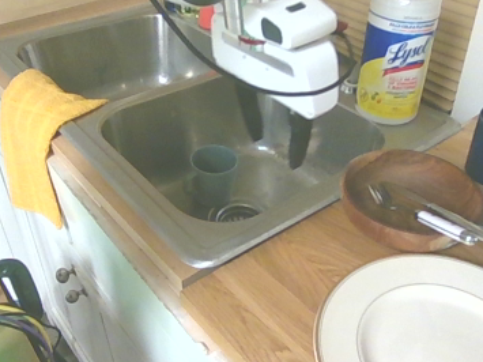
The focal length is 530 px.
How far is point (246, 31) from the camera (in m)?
0.556
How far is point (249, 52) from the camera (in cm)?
61.5
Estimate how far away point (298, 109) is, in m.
0.589
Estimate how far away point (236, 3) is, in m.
0.545
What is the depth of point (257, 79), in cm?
62.1
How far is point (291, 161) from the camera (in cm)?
64.9
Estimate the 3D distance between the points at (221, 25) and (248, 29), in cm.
10.0
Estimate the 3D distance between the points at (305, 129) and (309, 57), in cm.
11.4
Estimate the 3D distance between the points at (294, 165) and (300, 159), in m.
0.009
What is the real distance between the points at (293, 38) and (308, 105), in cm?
7.4
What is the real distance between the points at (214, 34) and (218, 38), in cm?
0.9
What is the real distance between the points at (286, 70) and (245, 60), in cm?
7.7
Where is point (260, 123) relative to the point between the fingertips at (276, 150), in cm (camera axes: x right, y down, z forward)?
-2.0, -3.7, 1.8
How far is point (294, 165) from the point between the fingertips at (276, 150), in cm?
4.9
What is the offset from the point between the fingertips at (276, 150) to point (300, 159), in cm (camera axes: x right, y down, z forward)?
2.5, 1.3, -4.0
